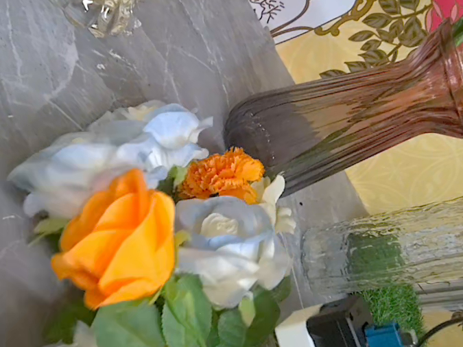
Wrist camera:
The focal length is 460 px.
- Right or left: which direction should I push the orange rose located at (x=119, y=243) to close its gap with the photo's centre line?
= right
- Between the orange rose located at (x=119, y=243) and the image centre, which has the smaller pixel x-coordinate, the centre or the object?
= the object
